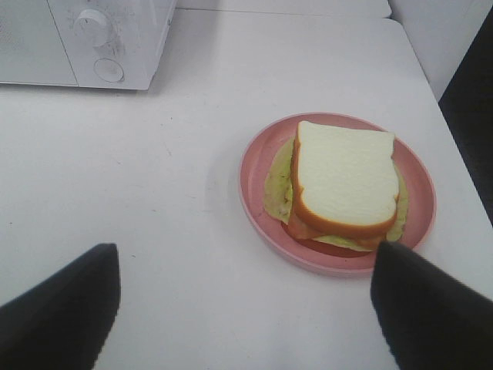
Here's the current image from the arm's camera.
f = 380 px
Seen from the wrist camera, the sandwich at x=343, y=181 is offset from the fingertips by 10.2 cm right.
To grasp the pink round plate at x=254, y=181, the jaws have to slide right.
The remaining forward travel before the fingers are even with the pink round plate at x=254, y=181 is 29.9 cm.
